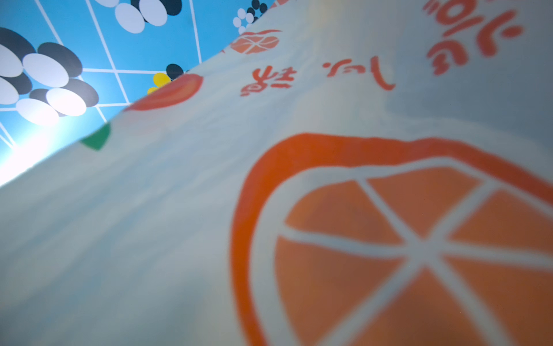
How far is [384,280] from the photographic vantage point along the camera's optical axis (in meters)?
0.07

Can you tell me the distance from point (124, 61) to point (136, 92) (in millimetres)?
49

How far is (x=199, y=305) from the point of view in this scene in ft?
0.25

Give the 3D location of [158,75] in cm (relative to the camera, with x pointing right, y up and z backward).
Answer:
(-24.5, 15.8, -35.3)

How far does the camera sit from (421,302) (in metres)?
0.06

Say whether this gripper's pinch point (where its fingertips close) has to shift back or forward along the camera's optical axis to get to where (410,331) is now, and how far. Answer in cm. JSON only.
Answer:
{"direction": "back", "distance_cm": 3.6}

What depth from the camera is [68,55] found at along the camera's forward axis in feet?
0.99

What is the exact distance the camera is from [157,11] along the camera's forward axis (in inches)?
11.87

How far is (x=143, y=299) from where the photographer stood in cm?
8.0

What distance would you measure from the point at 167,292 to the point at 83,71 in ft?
1.40

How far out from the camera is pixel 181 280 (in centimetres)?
8.2

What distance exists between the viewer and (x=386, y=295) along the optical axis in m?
0.07

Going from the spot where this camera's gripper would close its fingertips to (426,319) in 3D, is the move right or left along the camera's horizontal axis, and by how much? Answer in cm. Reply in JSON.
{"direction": "right", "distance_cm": 4.2}

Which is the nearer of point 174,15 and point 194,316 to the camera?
point 194,316

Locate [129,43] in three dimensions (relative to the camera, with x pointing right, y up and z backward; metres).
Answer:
(-0.266, 0.189, -0.314)

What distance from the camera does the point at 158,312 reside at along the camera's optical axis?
66 mm

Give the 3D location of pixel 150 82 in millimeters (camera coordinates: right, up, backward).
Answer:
(-262, 149, -355)

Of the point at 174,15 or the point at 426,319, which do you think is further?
the point at 174,15

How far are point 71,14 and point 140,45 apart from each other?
7.8cm

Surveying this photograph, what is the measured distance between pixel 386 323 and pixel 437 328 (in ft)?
0.05

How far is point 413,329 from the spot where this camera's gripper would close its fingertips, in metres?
0.05

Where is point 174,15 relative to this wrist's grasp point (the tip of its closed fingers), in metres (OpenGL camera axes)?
(-0.190, 0.280, -0.216)

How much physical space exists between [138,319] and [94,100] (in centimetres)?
44.8

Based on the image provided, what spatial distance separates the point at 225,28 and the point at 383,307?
0.42 metres
